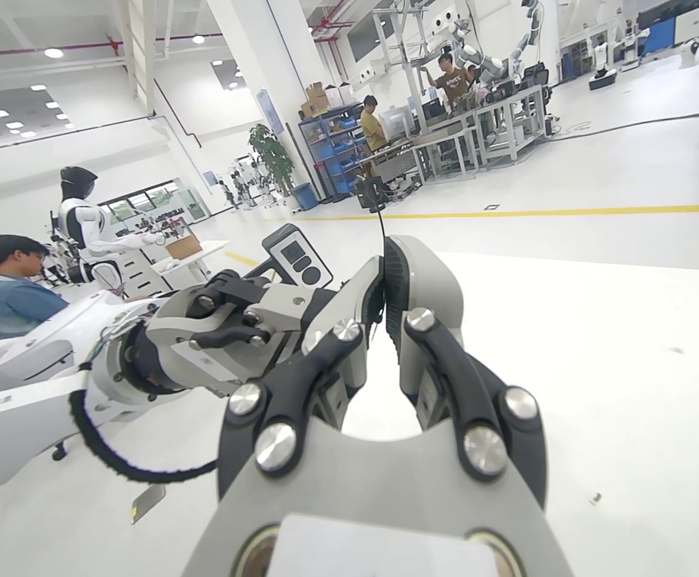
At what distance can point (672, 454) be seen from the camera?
23.4cm

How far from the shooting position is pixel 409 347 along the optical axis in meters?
0.088

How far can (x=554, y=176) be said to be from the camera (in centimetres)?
245.9

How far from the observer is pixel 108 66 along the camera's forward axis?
614.2cm

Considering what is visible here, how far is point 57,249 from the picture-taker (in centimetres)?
241.7

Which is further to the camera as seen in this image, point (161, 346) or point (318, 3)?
point (318, 3)

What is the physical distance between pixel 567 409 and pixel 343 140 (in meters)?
5.148

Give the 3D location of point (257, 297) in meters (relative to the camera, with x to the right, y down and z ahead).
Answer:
(-0.049, 0.004, 0.158)

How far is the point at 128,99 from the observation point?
6241 mm

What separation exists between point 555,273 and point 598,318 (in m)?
0.134

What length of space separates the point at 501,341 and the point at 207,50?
336.20 inches

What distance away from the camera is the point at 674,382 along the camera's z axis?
27.0 centimetres

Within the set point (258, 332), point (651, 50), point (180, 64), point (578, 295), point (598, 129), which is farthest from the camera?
point (180, 64)

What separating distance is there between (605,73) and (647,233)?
211.45 inches

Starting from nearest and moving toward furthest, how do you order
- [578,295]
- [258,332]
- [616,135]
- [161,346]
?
[258,332] → [161,346] → [578,295] → [616,135]

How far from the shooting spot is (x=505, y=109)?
303.5 cm

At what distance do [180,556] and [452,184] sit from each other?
12.983 ft

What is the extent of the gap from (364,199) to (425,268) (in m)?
4.174

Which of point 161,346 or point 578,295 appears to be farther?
point 578,295

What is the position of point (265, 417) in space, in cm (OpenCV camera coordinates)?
(-2.0, 3.1, 7.5)

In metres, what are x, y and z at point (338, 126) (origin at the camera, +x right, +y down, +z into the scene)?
(-0.187, -2.875, 4.563)

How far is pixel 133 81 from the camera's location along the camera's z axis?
6.097 meters

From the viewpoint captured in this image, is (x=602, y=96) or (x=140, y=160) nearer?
(x=602, y=96)
